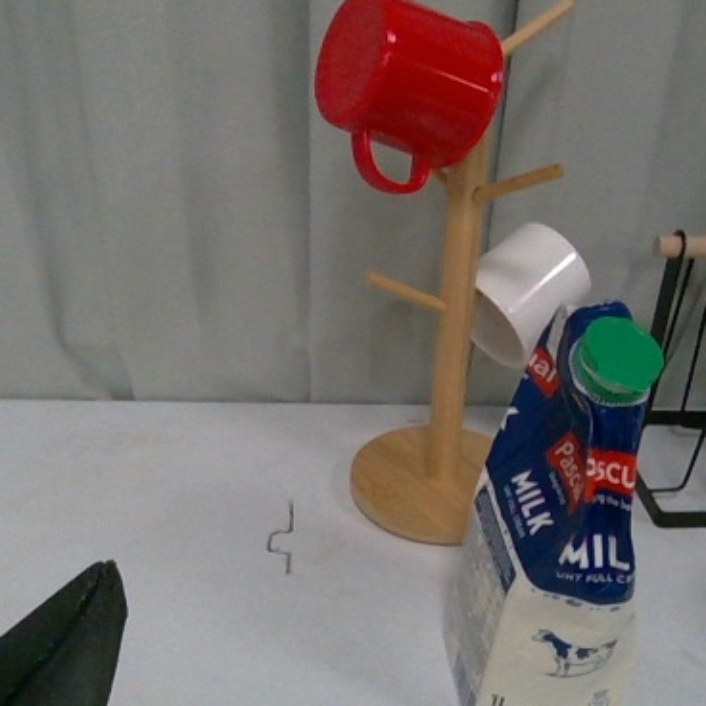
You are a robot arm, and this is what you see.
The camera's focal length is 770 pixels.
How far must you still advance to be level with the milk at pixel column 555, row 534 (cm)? 16.7
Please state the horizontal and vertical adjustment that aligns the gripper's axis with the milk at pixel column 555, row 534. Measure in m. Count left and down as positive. [-0.074, 0.131]
